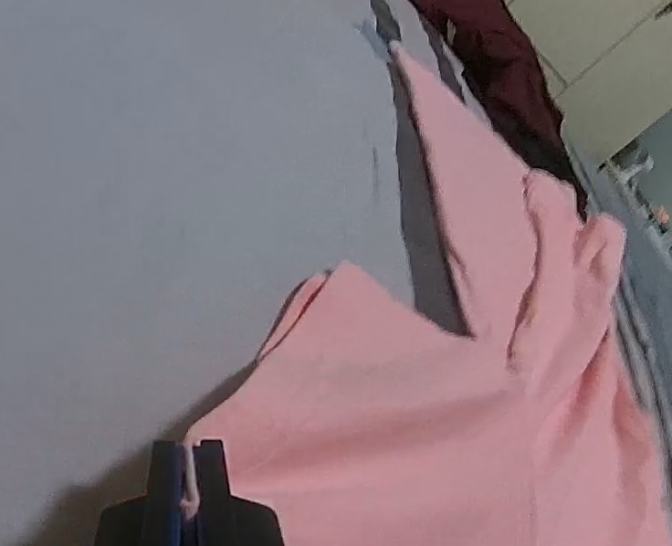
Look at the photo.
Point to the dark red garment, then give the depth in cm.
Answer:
(x=495, y=47), 71.4cm
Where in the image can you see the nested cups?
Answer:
no nested cups visible
